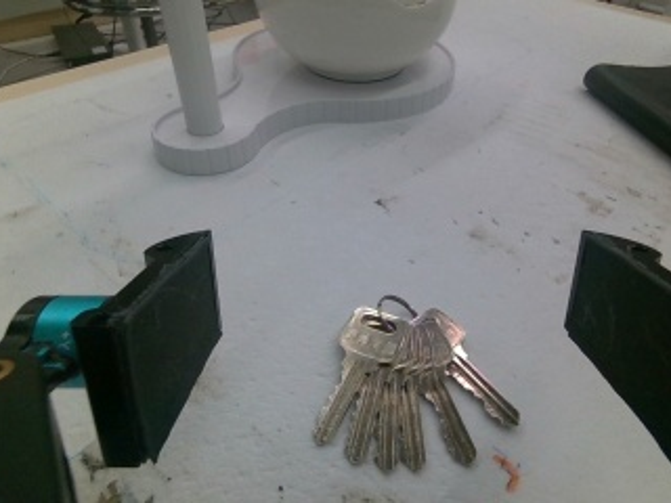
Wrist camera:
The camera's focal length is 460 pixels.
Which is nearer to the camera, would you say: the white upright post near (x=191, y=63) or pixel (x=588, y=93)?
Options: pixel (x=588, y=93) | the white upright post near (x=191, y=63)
the white upright post near (x=191, y=63)
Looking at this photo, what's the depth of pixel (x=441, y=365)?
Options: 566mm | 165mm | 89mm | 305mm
165mm
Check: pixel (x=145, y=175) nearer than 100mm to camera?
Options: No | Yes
No
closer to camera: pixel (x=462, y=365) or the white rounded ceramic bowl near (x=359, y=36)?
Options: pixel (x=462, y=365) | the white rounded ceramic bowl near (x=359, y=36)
pixel (x=462, y=365)
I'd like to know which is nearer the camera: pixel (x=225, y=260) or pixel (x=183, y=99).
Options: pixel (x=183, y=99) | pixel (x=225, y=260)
pixel (x=225, y=260)
